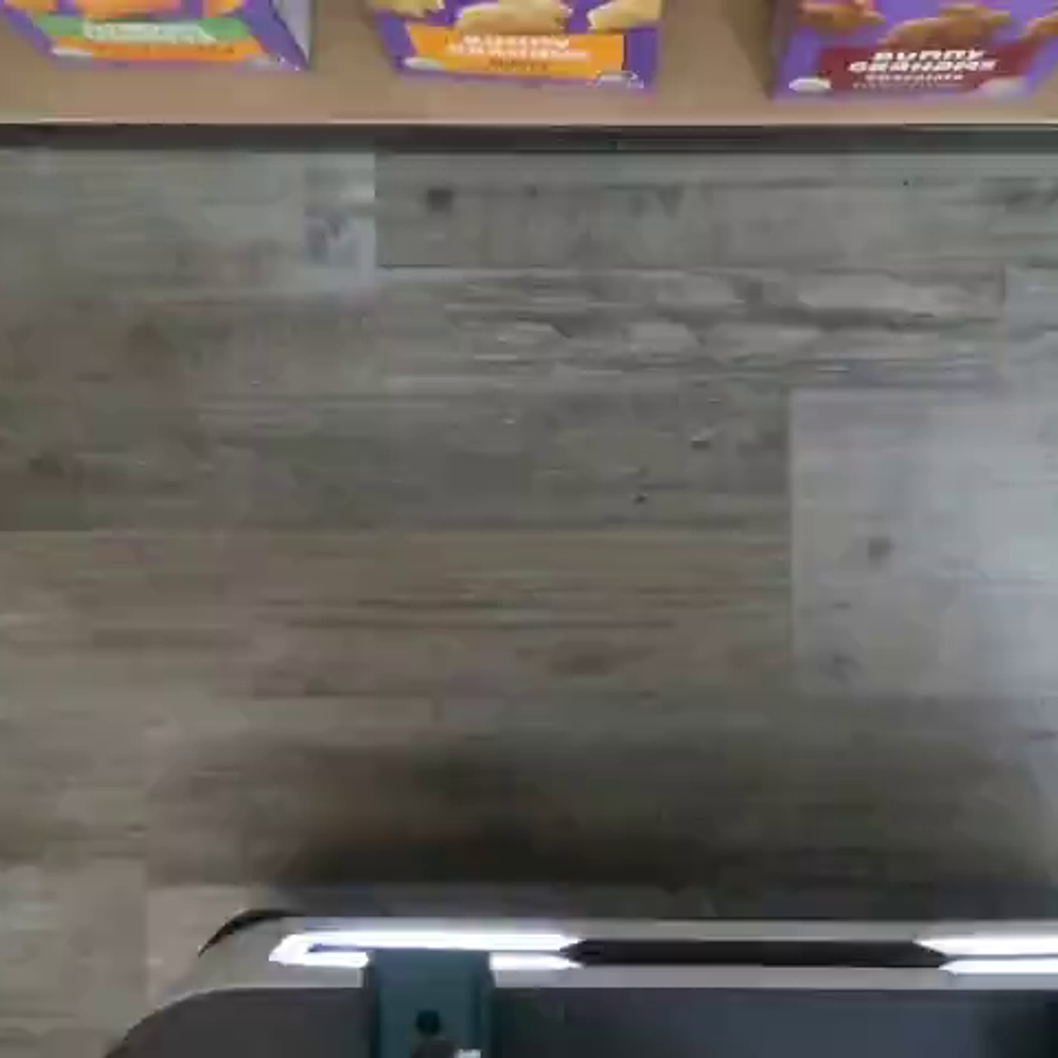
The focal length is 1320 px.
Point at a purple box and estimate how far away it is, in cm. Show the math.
Position in the image: (587, 42)
Opposite edges: (384, 44), (657, 44)
Size in the image = 657 − 384 = 273 px
Real size ≈ 14.3 cm
Depth = focal length × real size ÷ size in the image = 1320 × 14.3 ÷ 273 = 69.1 cm
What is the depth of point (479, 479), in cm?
79.5
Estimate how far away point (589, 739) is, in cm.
79.6
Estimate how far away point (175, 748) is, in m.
0.81
